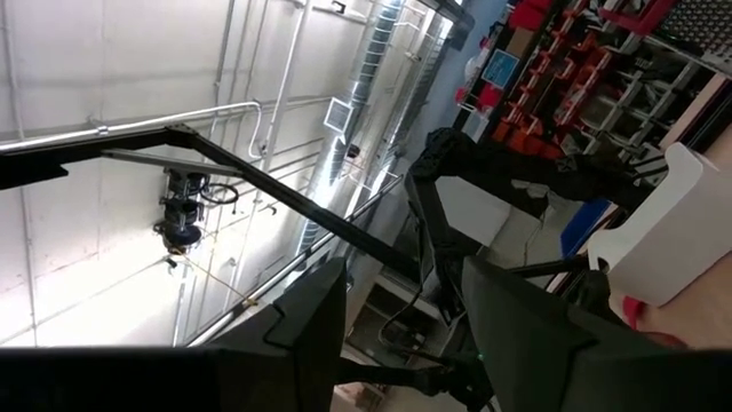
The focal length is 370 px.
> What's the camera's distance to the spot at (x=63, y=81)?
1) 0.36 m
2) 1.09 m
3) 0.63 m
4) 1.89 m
4
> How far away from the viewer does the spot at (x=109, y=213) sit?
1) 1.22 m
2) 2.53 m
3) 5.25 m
2
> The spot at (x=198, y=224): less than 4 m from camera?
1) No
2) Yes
2
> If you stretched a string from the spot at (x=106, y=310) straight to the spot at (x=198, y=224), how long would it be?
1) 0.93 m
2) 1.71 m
1
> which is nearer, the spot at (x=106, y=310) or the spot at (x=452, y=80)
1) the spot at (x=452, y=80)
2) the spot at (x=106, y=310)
2
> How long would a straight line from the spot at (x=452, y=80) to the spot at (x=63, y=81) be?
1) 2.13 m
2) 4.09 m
2
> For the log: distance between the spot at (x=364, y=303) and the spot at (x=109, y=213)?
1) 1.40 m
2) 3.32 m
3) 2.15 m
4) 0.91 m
2
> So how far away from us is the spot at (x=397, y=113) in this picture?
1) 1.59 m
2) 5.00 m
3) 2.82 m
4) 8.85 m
2
